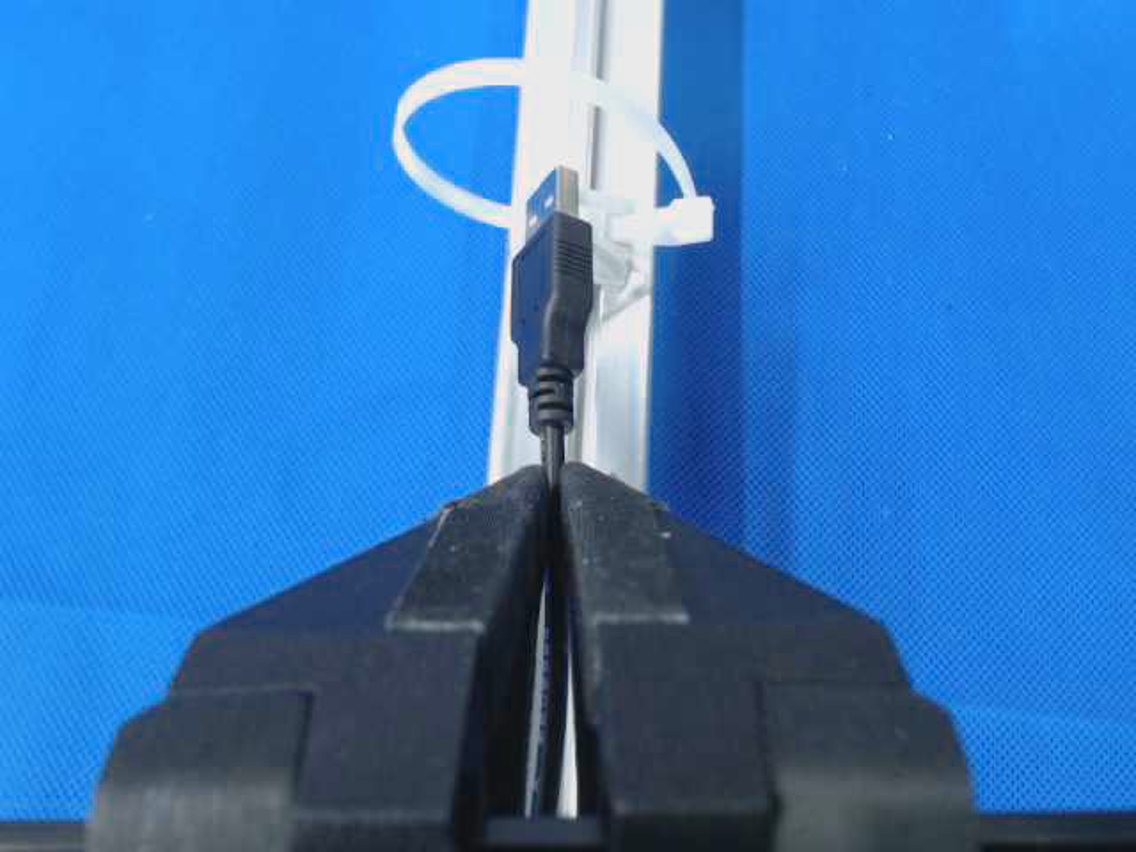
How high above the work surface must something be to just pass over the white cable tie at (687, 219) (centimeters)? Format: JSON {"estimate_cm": 8.2}
